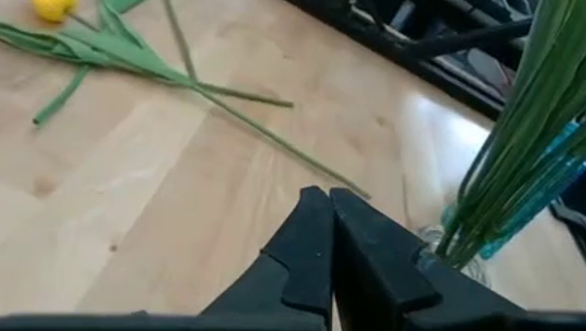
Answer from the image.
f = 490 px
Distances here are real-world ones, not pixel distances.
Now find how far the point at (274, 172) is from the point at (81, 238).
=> 6.4 inches
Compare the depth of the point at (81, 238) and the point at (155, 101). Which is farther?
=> the point at (155, 101)
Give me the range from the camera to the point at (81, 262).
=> 9.5 inches
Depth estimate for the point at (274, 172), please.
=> 14.9 inches
